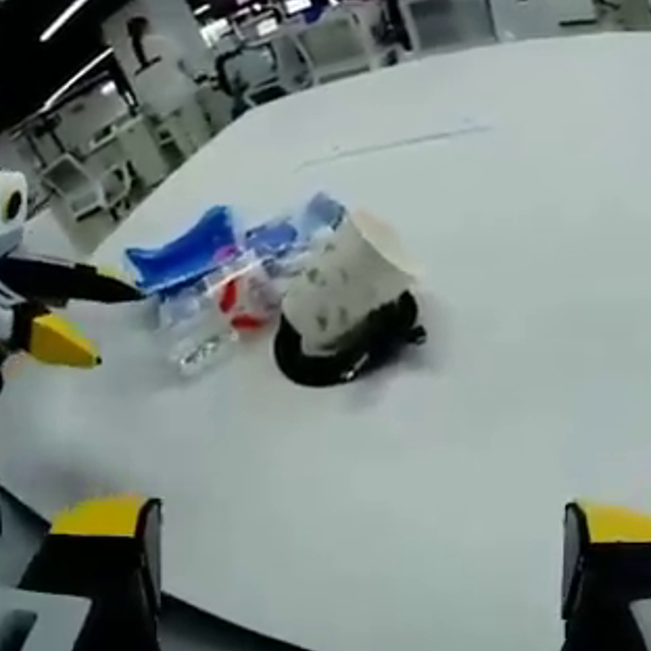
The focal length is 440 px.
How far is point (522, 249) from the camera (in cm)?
32.4
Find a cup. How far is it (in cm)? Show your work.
Position in the image: (357, 272)
Endpoints: (313, 249), (369, 314)
Size in pixels = √((369 - 313)² + (314 - 249)²) = 86 px
True size ≈ 5.4 cm
Depth = focal length × true size / size in pixels = 440 × 5.4 / 86 = 27.6 cm
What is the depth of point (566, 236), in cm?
31.7
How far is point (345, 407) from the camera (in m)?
0.273
